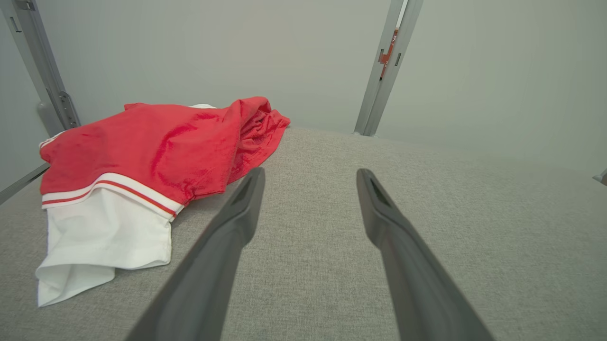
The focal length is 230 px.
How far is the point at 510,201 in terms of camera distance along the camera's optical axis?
0.340 metres

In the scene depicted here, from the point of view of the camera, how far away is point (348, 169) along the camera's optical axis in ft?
1.124

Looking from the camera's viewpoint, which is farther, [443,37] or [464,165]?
[443,37]

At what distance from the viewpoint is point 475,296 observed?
8.28 inches

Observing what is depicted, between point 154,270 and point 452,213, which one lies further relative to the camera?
point 452,213

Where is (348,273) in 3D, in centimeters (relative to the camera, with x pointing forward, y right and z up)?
(21.3, 4.2, -10.2)

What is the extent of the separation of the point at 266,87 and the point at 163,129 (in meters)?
0.482

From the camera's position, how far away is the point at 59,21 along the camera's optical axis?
613 millimetres

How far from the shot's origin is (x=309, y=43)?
64.0 cm

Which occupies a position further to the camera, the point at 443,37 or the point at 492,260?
the point at 443,37

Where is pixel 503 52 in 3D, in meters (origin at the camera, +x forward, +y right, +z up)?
(0.636, 0.570, 0.316)

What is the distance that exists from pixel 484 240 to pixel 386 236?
0.890ft

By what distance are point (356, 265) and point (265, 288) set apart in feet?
0.285

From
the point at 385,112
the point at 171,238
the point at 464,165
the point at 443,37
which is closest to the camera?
the point at 171,238

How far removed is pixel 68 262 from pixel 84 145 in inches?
5.82

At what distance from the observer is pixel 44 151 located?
9.52 inches

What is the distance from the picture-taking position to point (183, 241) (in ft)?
0.710

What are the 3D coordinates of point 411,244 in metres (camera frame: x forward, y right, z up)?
(0.069, 0.032, -0.024)

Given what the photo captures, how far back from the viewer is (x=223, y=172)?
0.240 m

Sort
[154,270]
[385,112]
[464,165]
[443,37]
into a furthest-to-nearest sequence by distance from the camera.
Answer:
[385,112] > [443,37] > [464,165] > [154,270]

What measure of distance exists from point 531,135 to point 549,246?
2.374 ft

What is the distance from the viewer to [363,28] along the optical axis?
0.616 metres

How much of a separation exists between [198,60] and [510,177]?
0.802 meters
